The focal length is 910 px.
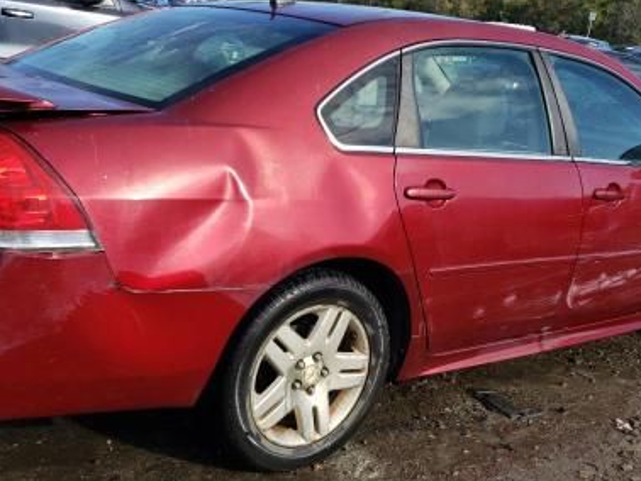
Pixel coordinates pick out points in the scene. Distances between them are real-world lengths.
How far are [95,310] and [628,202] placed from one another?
2.48 m

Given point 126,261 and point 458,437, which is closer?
point 126,261

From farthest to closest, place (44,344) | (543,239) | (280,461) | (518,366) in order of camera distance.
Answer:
(518,366) → (543,239) → (280,461) → (44,344)

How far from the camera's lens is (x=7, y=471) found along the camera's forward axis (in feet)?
9.78

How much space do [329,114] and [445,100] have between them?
1.95 feet

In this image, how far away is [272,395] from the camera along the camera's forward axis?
302 centimetres

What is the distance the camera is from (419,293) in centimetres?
326

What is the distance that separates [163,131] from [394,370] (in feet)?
4.37

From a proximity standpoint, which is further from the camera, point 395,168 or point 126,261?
point 395,168

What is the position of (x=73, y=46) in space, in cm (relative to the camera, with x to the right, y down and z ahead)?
(-99, -78, 365)

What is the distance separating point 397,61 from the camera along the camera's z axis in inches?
129

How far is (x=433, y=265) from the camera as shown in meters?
3.26

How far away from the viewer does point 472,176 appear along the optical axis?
3355mm

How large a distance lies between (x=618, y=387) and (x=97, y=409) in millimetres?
2533

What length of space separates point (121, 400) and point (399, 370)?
3.70ft

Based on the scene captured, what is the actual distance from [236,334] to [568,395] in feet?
6.06

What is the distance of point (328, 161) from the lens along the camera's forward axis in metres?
2.97

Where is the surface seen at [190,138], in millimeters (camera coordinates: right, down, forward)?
(-385, -304, 2700)

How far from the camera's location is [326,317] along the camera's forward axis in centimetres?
306

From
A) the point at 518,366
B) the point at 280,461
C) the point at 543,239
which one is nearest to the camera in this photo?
the point at 280,461

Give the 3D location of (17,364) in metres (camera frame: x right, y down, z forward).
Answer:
(-0.84, 0.34, 2.50)

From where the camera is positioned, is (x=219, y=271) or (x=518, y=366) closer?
(x=219, y=271)

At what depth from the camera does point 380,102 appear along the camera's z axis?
10.5 ft
